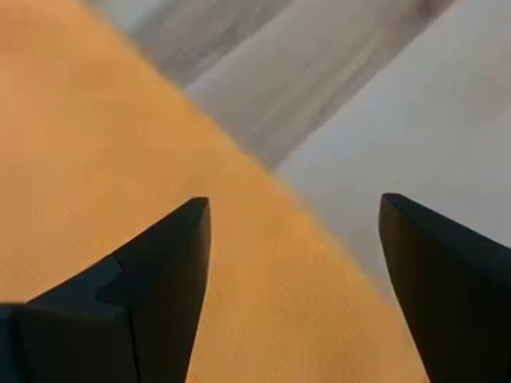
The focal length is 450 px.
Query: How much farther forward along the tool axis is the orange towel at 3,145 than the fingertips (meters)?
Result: ~0.045 meters
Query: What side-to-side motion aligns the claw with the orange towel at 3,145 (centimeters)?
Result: left 9.4 centimeters
